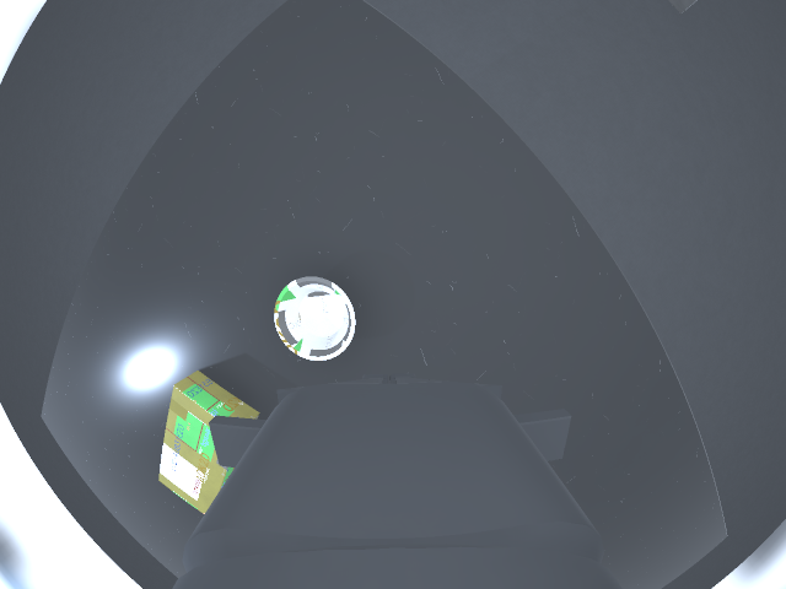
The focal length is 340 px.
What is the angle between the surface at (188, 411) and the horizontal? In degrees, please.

0 deg

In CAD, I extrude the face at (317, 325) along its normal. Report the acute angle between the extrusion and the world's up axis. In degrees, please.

0 deg

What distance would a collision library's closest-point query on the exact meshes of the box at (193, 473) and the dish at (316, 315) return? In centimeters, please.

9.9 centimeters

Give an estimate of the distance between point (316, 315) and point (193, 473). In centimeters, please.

24.2 centimeters

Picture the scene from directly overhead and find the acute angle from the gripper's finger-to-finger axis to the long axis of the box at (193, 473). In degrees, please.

61 deg

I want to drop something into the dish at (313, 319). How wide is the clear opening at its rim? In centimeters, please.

6.5 centimeters

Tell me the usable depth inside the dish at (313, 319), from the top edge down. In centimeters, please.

2.0 centimeters

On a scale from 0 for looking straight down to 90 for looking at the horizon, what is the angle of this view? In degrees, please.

11 deg

